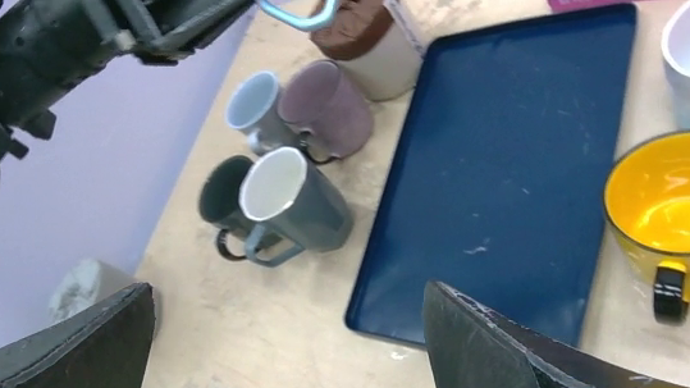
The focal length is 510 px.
Prompt: Tell me the along-axis distance from the gripper's tips to the blue tray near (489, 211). Give it in centimeters.
Response: 23.7 cm

Prompt: Exercise: find the lateral displacement from the fingertips to the handle near (671, 273). Give it in centimeters.
Response: 23.1 cm to the right

Prompt: The handle near (671, 273) — how far ahead of the fingertips along the approach axis, in centimeters?
Response: 9.2 cm

Prompt: Looking at the image, how far left or right of the fingertips is the blue tray, in centimeters?
Response: 18.9 cm to the right

